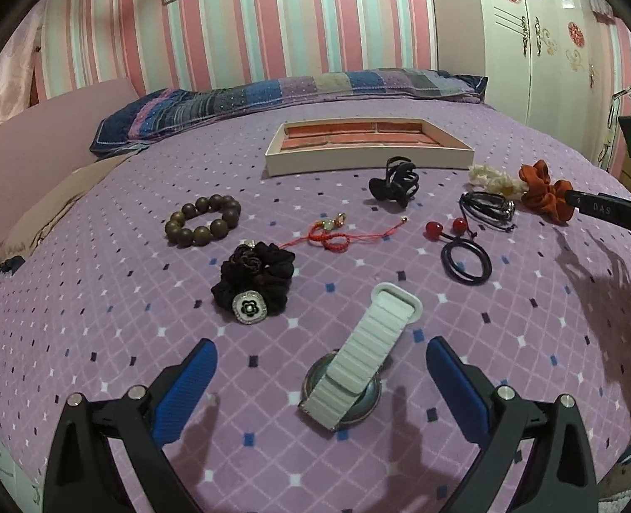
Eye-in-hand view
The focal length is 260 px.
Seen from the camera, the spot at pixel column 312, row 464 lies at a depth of 4.1 inches.
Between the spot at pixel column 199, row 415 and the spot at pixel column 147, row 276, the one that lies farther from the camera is the spot at pixel column 147, row 276.
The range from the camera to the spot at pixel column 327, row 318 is 6.6 inches.
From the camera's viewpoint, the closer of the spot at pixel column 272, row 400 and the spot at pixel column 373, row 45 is the spot at pixel column 272, row 400.
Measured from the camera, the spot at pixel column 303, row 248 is 9.0 inches away.
